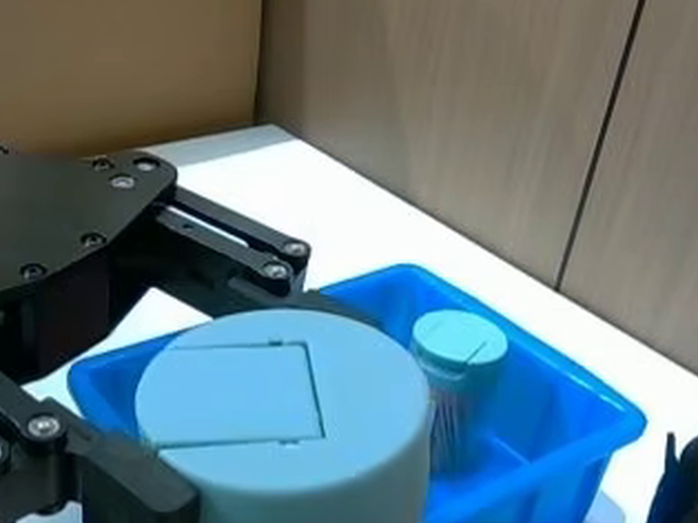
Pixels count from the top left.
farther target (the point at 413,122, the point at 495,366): The point at 413,122
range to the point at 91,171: 191 millimetres
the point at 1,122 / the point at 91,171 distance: 623 millimetres
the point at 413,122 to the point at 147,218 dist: 606 millimetres
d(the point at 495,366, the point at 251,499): 342 millimetres
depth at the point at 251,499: 126 millimetres
